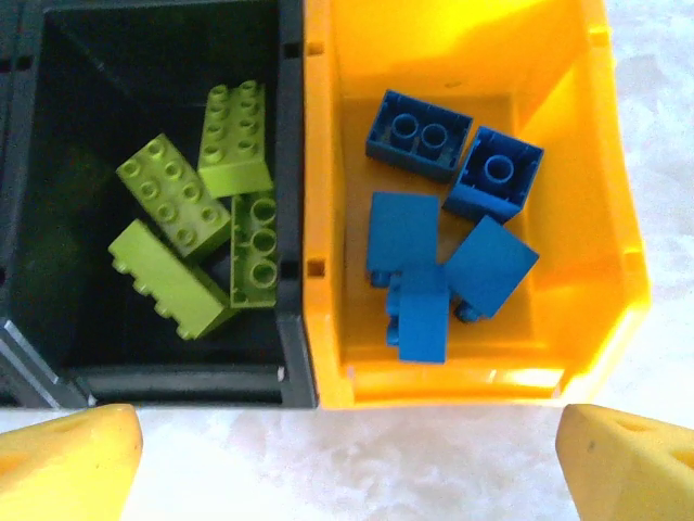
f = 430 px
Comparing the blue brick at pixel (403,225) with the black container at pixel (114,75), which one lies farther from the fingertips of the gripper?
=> The black container.
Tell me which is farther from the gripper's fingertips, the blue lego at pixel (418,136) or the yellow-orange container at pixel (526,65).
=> The yellow-orange container.
